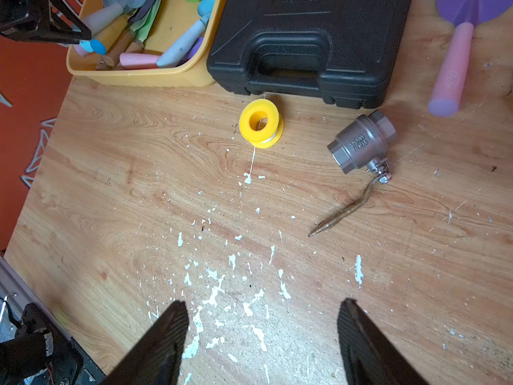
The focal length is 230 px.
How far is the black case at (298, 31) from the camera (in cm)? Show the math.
True span ≈ 22.7 cm
Endpoints: (219, 21), (399, 44)
Span in the image = sqrt((399 - 219)^2 + (44 - 21)^2) = 181 px
Distance = focal length * true span / span in the image = 230 * 22.7 / 181 = 28.8 cm
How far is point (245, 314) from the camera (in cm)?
29.9
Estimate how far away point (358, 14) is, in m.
0.24
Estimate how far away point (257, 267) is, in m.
0.30
